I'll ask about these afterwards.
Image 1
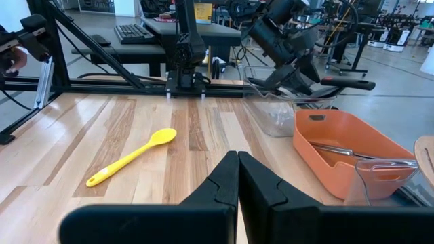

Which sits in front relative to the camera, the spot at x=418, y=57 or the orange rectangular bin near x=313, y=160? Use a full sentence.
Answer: Between the spot at x=418, y=57 and the orange rectangular bin near x=313, y=160, the one more in the foreground is the orange rectangular bin near x=313, y=160.
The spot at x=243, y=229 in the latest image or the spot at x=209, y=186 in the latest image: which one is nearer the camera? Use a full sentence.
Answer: Of the spot at x=243, y=229 in the latest image and the spot at x=209, y=186 in the latest image, nearest the camera position is the spot at x=209, y=186 in the latest image.
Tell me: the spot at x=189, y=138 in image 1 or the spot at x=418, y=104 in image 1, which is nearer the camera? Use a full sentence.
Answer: Of the spot at x=189, y=138 in image 1 and the spot at x=418, y=104 in image 1, the shallower in depth is the spot at x=189, y=138 in image 1.
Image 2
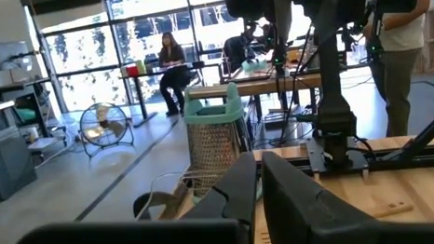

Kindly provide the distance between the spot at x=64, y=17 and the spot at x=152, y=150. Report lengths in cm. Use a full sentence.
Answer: The spot at x=64, y=17 and the spot at x=152, y=150 are 270.2 centimetres apart.
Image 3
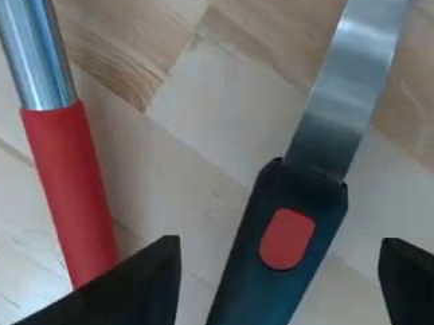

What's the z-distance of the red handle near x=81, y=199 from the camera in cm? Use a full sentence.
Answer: The red handle near x=81, y=199 is at a depth of 15.0 centimetres.
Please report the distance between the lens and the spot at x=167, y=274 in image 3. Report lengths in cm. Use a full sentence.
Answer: Seen from the camera, the spot at x=167, y=274 in image 3 lies at a depth of 9.2 centimetres.
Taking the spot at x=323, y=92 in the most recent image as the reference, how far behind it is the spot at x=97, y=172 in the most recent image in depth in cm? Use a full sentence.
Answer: The front-to-back separation from the spot at x=323, y=92 in the most recent image back to the spot at x=97, y=172 in the most recent image is 2.4 centimetres.
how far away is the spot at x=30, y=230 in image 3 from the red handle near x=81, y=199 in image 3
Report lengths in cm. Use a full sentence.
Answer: A string stretched from the red handle near x=81, y=199 in image 3 to the spot at x=30, y=230 in image 3 would measure 5.0 centimetres.
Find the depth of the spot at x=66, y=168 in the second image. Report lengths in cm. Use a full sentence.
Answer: The camera is separated from the spot at x=66, y=168 in the second image by 347.5 centimetres.
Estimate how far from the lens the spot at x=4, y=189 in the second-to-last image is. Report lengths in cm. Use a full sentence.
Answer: The spot at x=4, y=189 in the second-to-last image lies at roughly 298.1 centimetres from the camera.
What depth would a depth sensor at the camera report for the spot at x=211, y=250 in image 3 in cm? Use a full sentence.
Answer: By my estimate, the spot at x=211, y=250 in image 3 is 16.8 centimetres from the camera.
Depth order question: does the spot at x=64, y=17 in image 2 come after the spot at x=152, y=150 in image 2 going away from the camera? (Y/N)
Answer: Y.
